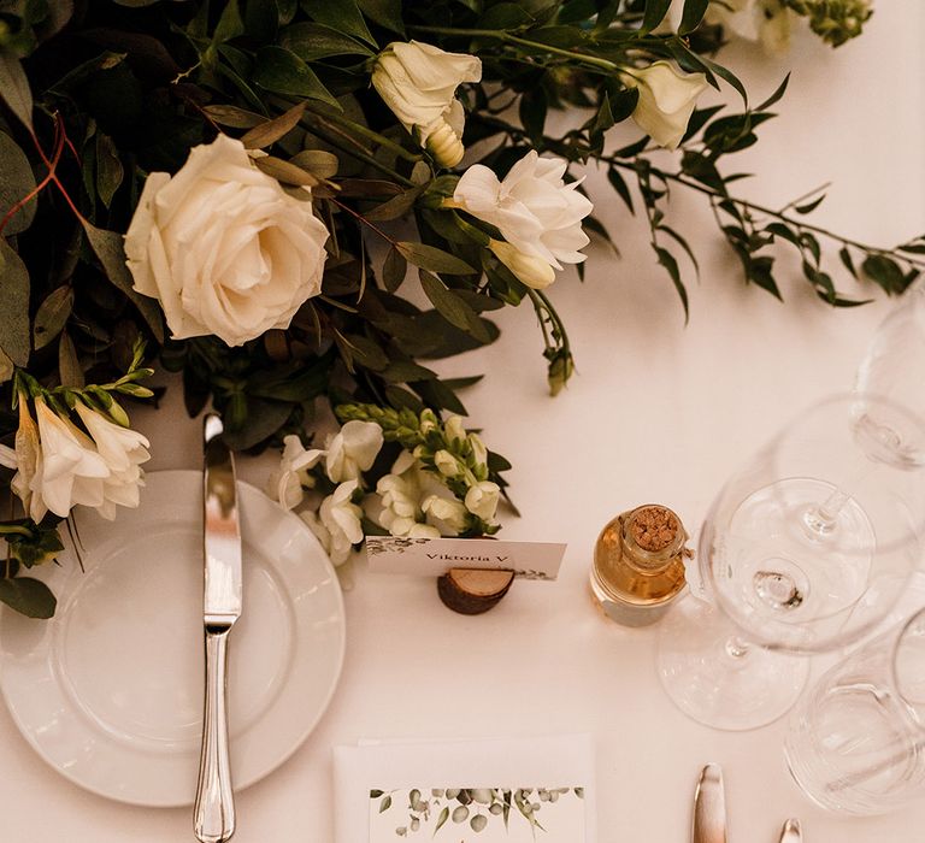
<question>Would the name card with text at <463, 555> be farther from the viewpoint than the white rose at <224, 246>? (Y/N)</question>
<answer>Y</answer>
<question>Would the small white blossom at <529, 207> be farther from the viewpoint than the tree bark slice? (Y/N)</question>
<answer>N</answer>
<question>Along the viewing direction, how far away is the small glass bottle? Roughly is fine.</question>
<answer>68 cm</answer>
